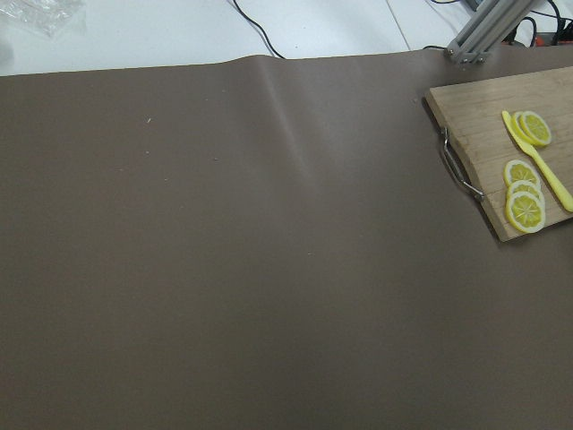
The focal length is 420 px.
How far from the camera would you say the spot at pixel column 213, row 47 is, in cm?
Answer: About 68.3 cm.
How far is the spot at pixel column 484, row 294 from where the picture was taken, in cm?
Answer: About 51.5 cm.
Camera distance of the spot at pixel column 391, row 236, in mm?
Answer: About 511 mm.
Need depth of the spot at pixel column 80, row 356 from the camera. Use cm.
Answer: About 37.8 cm.
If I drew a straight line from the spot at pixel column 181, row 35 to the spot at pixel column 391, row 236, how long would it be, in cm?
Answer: About 46.8 cm.
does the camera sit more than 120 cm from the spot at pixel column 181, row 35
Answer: No.
